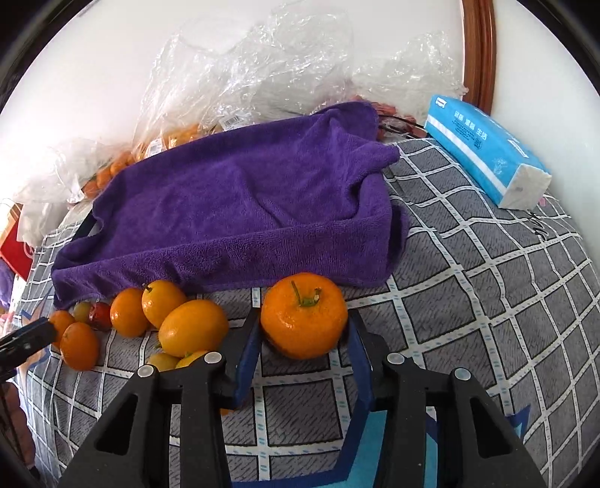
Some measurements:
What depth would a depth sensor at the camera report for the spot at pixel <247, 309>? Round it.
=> around 14 cm
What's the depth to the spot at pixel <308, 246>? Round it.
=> around 12 cm
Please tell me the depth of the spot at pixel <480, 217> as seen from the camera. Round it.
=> around 14 cm
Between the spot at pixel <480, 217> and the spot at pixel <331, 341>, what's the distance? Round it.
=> around 15 cm
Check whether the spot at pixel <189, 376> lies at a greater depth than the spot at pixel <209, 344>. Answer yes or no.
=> no
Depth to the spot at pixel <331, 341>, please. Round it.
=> around 10 cm
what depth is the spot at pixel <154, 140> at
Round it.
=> around 31 cm
